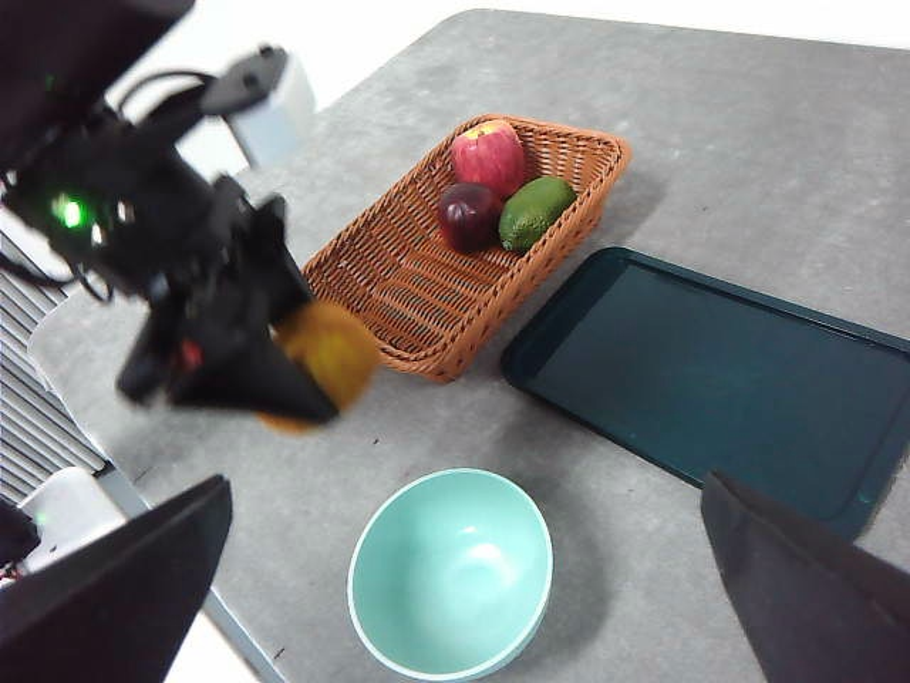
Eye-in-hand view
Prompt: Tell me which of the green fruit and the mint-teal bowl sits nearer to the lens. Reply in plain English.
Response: I'd say the mint-teal bowl.

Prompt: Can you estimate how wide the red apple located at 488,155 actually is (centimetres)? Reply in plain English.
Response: Just about 6.7 centimeters.

